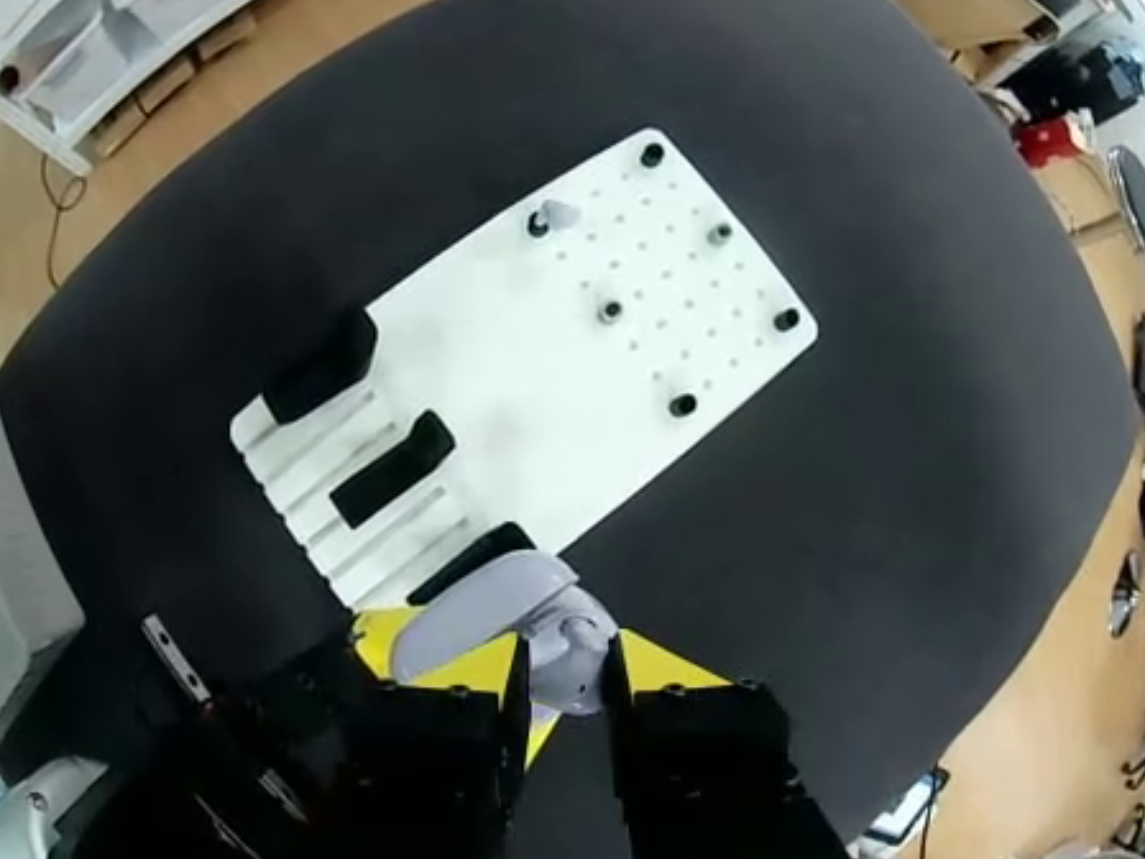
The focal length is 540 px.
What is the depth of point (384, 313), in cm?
25.8
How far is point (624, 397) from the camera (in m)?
0.272
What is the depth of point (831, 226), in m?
0.303
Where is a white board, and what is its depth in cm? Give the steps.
Location: (553, 389)
Opposite edges: (432, 262), (614, 509)
Apparent size = √((614 - 432)² + (509 - 262)²) = 307 px
Physical size ≈ 15.8 cm
Depth = focal length × physical size / apparent size = 540 × 15.8 / 307 = 27.8 cm
